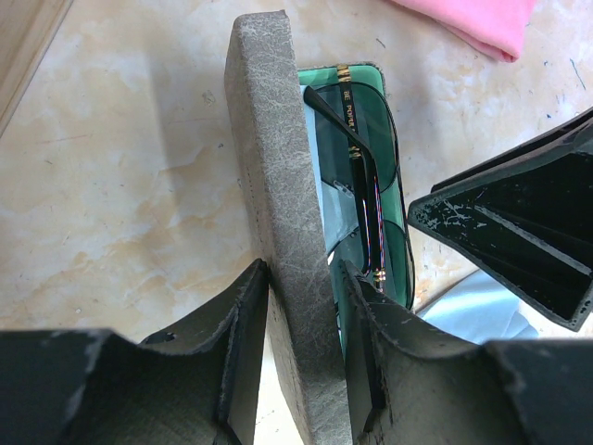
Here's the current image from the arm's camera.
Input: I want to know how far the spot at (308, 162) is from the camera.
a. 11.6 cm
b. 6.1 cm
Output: a
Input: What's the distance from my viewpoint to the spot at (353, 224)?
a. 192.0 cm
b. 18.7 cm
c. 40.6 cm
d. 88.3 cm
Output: b
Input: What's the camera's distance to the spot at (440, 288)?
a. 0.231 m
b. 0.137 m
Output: a
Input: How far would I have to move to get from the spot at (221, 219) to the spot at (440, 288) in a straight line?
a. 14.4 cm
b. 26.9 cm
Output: a
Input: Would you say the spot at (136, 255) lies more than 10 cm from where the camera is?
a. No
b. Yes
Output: b
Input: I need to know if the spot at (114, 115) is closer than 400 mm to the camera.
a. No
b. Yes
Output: b
